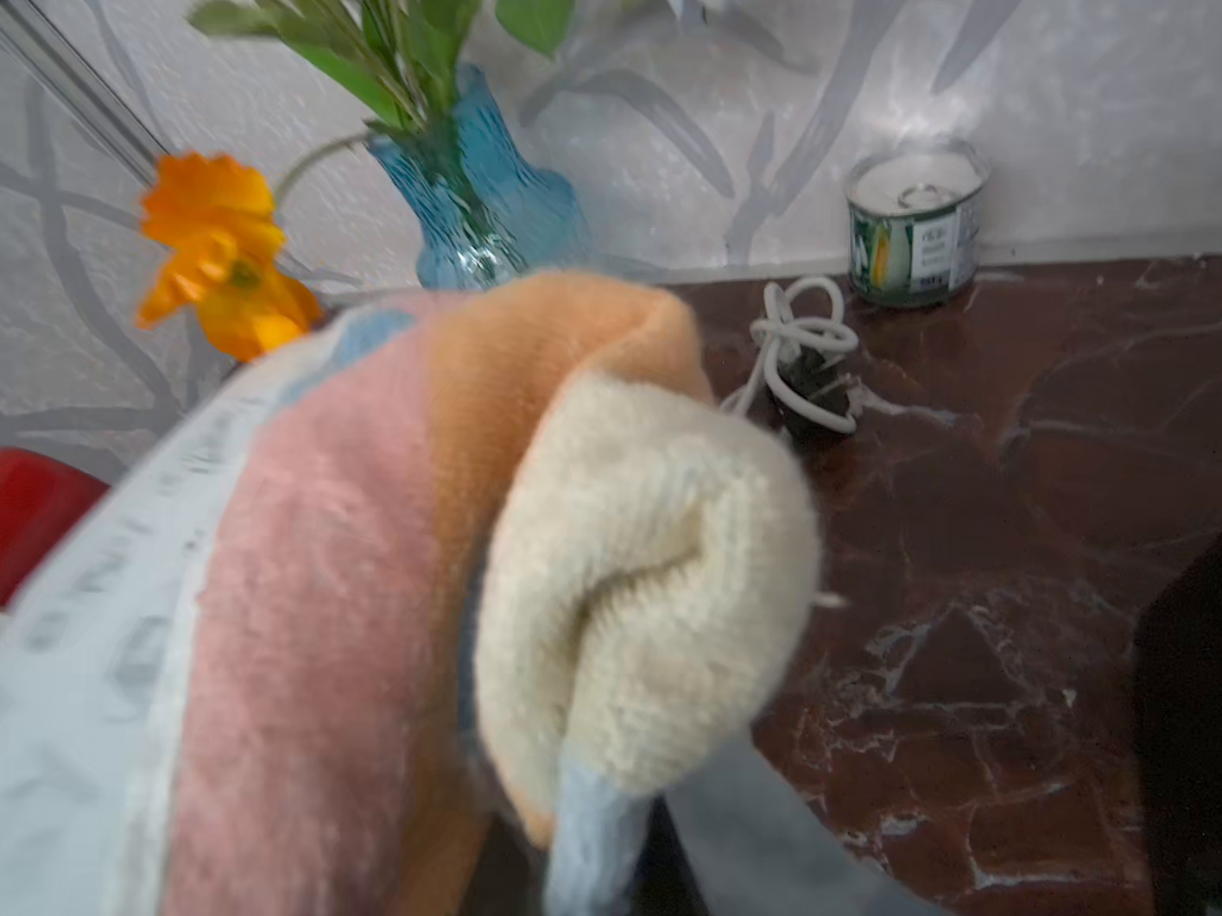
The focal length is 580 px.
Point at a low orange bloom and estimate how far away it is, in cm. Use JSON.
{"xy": [206, 204], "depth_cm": 17.7}
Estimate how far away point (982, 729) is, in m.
0.240
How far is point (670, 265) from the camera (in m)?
0.506
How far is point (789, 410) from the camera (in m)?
0.344
